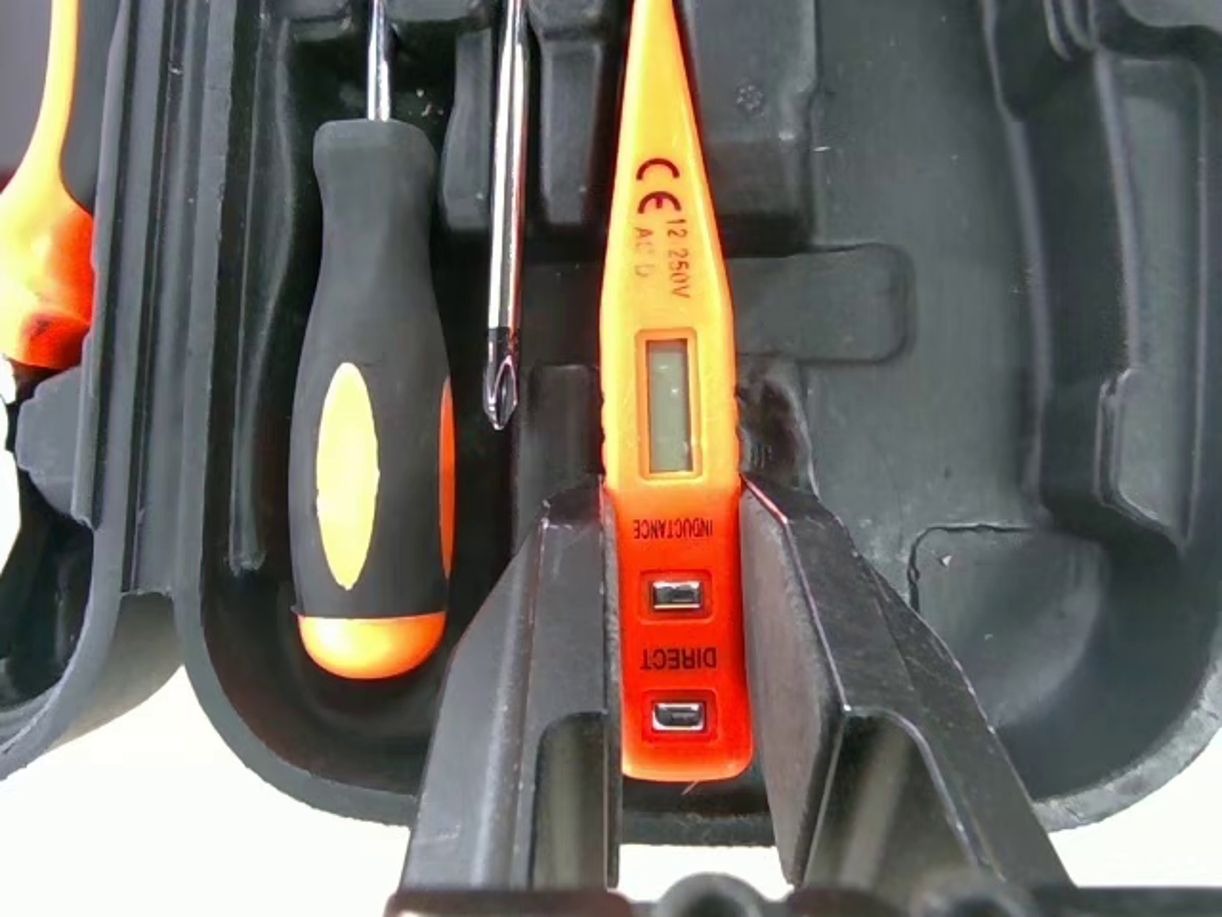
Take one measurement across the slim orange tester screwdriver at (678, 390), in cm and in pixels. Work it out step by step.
Actual span: about 1.7 cm
Opposite edges: (603, 394), (736, 388)
Span in pixels = sqrt((736 - 603)^2 + (394 - 388)^2) = 133 px
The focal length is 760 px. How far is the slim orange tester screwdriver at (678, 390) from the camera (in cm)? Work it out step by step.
Distance = focal length * actual span / span in pixels = 760 * 1.7 / 133 = 9.7 cm
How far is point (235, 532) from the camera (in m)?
0.110
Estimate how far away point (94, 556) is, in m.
0.106
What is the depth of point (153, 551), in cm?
10.6
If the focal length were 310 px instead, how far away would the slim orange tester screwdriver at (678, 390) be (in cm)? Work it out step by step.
Distance = focal length * actual span / span in pixels = 310 * 1.7 / 133 = 4.0 cm
